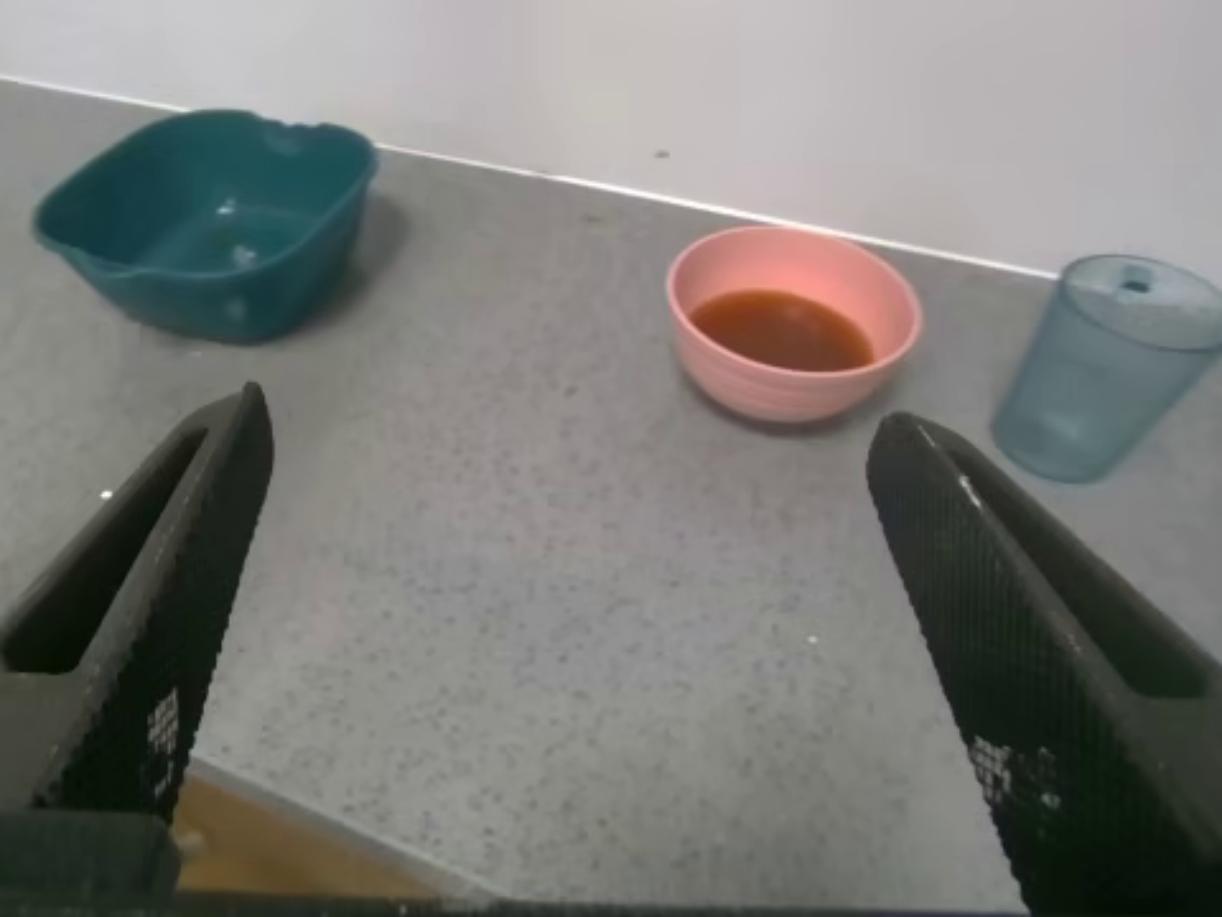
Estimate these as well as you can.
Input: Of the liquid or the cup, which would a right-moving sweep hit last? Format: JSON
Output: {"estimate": "the cup"}
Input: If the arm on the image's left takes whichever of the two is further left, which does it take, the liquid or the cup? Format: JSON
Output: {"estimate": "the liquid"}
